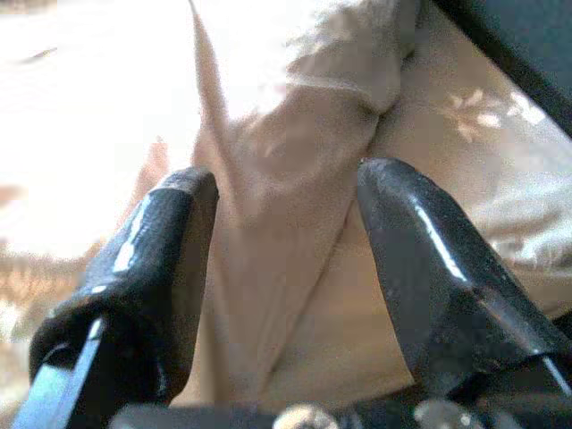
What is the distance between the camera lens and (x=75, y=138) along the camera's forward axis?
22.0 cm

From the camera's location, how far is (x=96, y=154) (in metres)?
0.20

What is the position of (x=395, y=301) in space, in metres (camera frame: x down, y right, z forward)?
(0.019, 0.023, 0.075)

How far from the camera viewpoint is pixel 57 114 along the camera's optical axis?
0.25m

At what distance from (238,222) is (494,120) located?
284mm

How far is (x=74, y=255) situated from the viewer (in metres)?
0.18

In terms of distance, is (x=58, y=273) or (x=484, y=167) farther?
(x=484, y=167)

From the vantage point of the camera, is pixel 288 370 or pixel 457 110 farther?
pixel 457 110

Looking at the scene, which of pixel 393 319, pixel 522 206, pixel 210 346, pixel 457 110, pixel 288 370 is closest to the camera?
pixel 393 319

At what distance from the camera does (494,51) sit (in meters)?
0.39

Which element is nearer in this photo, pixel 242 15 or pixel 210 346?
pixel 210 346

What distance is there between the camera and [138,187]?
17.3 cm

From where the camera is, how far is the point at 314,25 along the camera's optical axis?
24.3 cm

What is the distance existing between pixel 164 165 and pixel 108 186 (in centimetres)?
3.4

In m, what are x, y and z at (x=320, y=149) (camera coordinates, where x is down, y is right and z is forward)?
(-0.038, 0.022, 0.219)

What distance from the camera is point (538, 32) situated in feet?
1.20

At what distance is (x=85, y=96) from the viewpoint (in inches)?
10.00

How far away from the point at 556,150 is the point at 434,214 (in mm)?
320

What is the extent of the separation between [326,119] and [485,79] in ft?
0.79

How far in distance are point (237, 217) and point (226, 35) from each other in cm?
13.5

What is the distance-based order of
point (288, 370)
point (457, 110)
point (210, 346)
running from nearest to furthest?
point (210, 346) < point (288, 370) < point (457, 110)

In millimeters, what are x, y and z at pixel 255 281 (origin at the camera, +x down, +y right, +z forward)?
(35, -15, 185)

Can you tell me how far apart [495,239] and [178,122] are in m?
0.23
